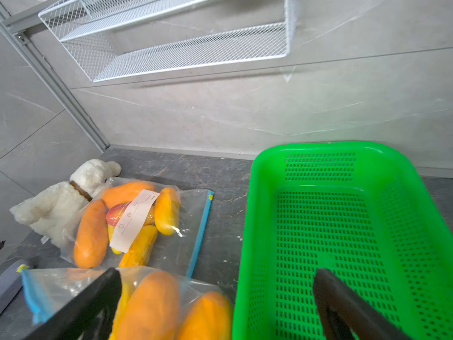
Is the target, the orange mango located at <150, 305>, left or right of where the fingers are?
left
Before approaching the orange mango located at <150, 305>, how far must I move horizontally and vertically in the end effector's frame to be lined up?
left: 0.088 m / down: 0.167 m
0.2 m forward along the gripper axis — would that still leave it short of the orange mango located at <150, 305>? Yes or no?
no
